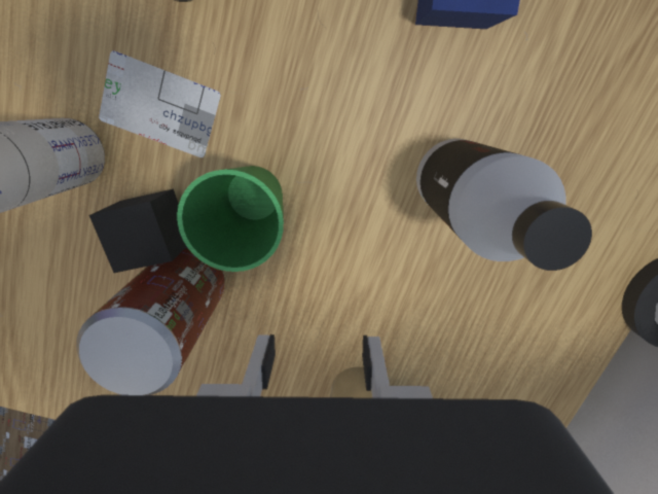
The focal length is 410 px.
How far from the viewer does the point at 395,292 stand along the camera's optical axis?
14.71 inches

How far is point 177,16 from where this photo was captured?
29.9 centimetres

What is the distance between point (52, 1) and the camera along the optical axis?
0.296 meters

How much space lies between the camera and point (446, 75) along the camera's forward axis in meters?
0.312

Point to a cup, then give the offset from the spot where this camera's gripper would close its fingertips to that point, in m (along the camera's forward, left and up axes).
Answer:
(232,217), offset (0.179, 0.075, 0.061)

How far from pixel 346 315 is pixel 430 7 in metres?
0.253

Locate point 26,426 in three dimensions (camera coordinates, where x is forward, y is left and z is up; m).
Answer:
(1.317, 0.981, -0.581)

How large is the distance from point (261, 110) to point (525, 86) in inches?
8.11

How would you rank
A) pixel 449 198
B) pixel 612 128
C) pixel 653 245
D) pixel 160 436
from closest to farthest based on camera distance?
pixel 160 436
pixel 449 198
pixel 612 128
pixel 653 245

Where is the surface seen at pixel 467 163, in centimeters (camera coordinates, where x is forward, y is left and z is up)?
(24.5, -8.3, 5.0)

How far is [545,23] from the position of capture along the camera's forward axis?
0.983 feet

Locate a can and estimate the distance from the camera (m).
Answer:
(150,326), 0.247 m

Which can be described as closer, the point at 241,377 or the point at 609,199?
the point at 609,199

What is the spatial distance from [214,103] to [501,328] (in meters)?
0.323

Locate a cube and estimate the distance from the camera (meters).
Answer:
(140,231), 0.305 meters

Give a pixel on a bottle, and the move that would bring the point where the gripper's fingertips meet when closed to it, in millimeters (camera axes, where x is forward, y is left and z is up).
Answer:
(503, 204), offset (49, -91, 59)

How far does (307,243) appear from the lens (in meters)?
0.358

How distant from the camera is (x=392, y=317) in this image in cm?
38.2

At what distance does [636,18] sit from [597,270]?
0.201 meters

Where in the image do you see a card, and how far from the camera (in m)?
(158,104), 0.319 m

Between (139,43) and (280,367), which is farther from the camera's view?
(280,367)

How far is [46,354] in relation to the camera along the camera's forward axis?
39.8 centimetres
